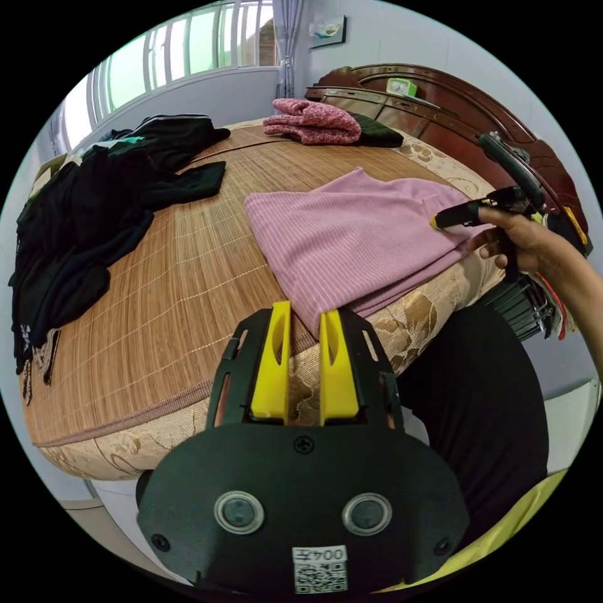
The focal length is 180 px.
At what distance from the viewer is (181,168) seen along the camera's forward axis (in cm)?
54.9

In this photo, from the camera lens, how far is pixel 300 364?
21.4 cm

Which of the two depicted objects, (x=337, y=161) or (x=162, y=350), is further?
(x=337, y=161)

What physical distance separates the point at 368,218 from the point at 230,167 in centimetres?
56.9

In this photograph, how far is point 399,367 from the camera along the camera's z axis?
0.27m

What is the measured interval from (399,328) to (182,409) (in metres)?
0.33

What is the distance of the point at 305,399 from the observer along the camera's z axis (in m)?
0.21

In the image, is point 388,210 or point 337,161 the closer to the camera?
point 388,210

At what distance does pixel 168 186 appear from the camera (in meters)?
0.38

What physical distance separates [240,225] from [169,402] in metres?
0.34

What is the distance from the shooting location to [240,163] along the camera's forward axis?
527mm

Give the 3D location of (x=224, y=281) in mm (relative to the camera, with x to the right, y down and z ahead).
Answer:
(-127, -42, 271)

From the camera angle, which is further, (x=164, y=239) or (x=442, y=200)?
(x=442, y=200)

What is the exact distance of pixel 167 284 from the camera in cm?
26.7

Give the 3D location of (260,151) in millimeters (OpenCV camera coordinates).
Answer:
(-191, -699, 600)

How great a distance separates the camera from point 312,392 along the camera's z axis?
21.0 centimetres

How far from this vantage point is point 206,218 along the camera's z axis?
1.170 feet

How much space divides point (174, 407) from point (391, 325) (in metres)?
0.33

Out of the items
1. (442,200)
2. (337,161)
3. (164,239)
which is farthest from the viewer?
(337,161)

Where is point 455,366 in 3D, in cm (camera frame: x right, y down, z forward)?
(27.4, 10.7, 23.7)

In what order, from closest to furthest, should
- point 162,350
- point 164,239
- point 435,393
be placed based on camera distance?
point 162,350
point 435,393
point 164,239

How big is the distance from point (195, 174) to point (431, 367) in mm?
881

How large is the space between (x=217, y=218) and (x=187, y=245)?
0.10m
